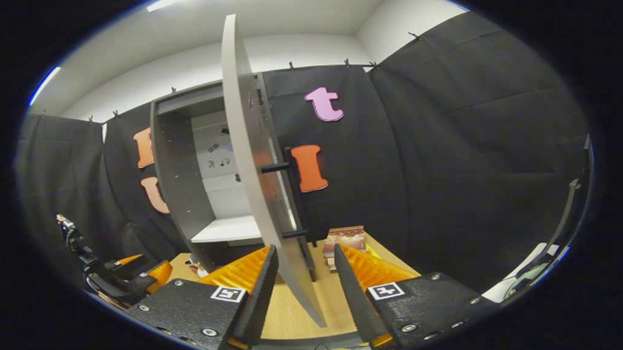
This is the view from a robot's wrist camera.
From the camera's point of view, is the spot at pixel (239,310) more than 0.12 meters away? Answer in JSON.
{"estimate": false}

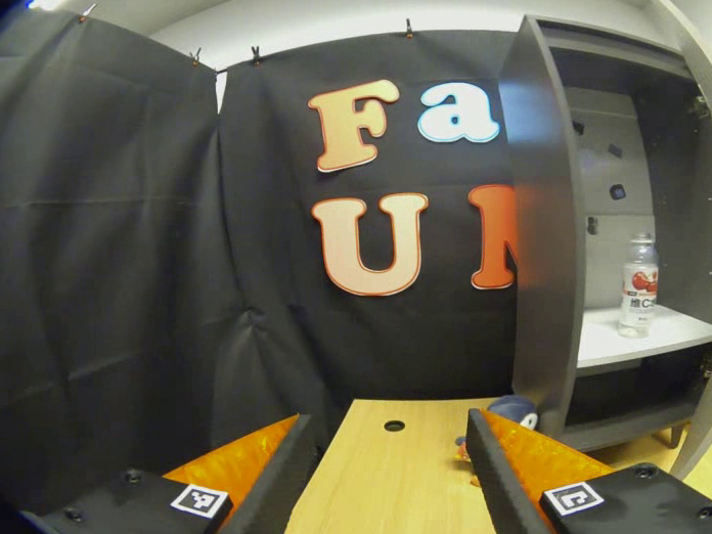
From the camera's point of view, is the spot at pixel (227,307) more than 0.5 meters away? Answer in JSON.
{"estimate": true}

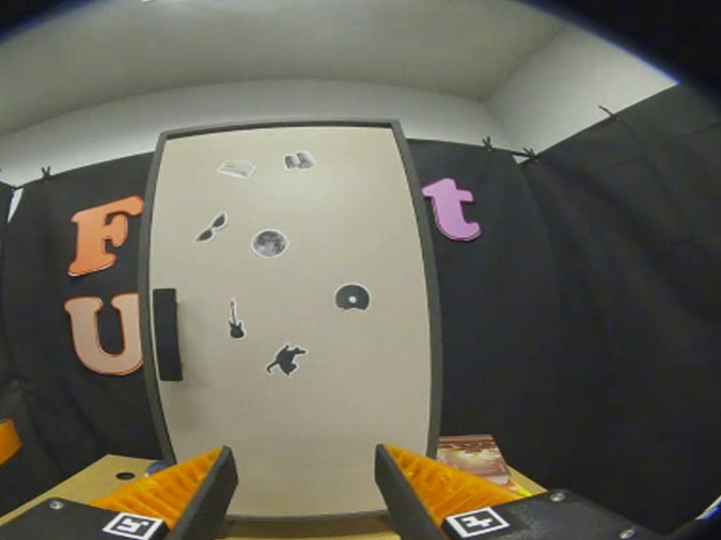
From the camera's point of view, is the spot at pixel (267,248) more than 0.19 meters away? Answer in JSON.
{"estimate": true}

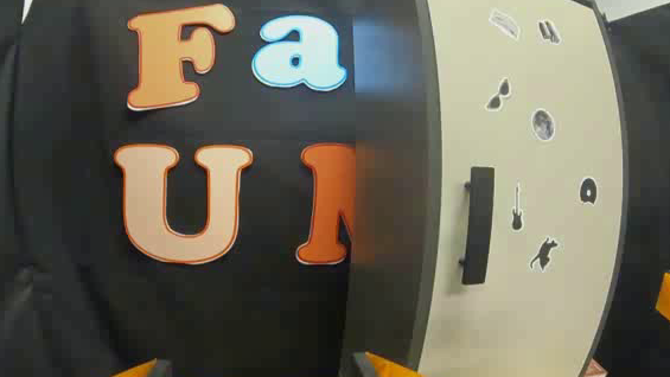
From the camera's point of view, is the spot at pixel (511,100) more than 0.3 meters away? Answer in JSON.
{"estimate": true}

